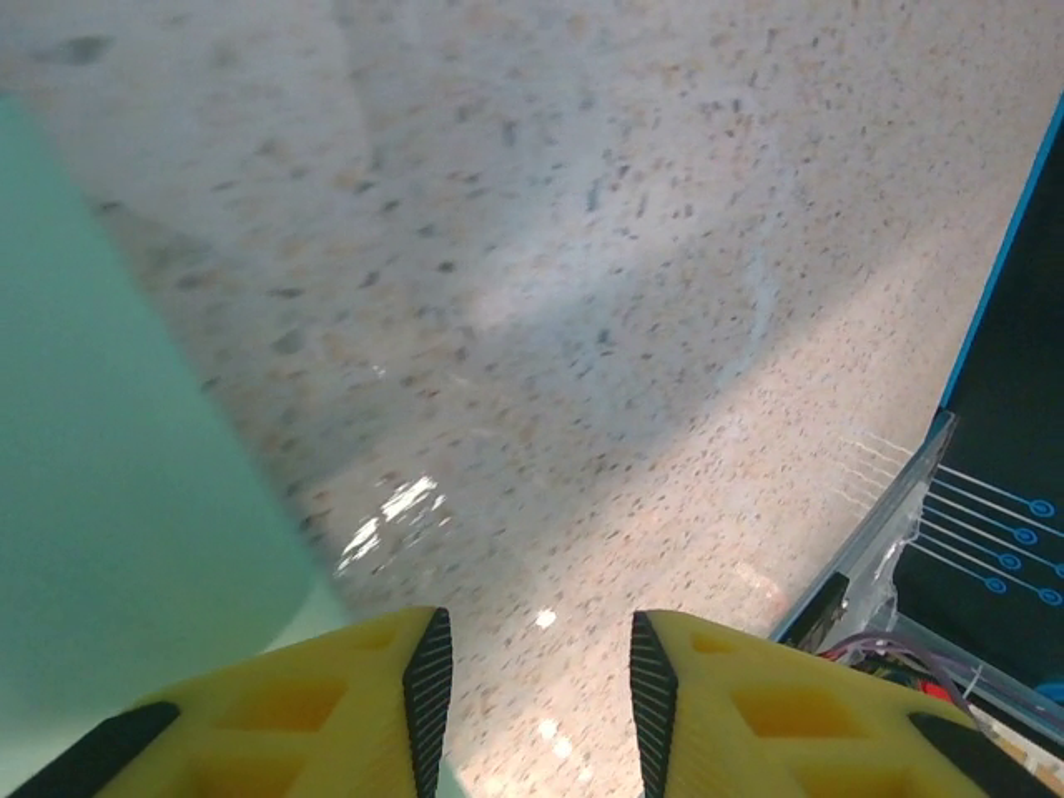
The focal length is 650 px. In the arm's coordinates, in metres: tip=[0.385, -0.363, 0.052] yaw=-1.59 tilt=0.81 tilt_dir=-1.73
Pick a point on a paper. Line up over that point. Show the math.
Paper: pixel (115, 482)
Where the gripper would land: (387, 508)
Gap right in the image ~ -0.036 m
Gap up in the image ~ 0.027 m
Image right, in the arm's axes = (cos(yaw), sin(yaw)) = (cos(-1.59), sin(-1.59)) = (-0.019, -1.000)
Image up, in the arm's axes = (-sin(yaw), cos(yaw)) = (1.000, -0.019)
Move = gap right * image right + gap up * image up = -0.036 * (-0.019, -1.000) + 0.027 * (1.000, -0.019) = (0.028, 0.035) m
Target = tip + move = (0.385, -0.363) + (0.028, 0.035) = (0.413, -0.328) m
Length of the move = sqrt(0.028**2 + 0.035**2) = 0.045 m
Lined up before the move (within 0.02 m)? 0.045 >= 0.02, so no
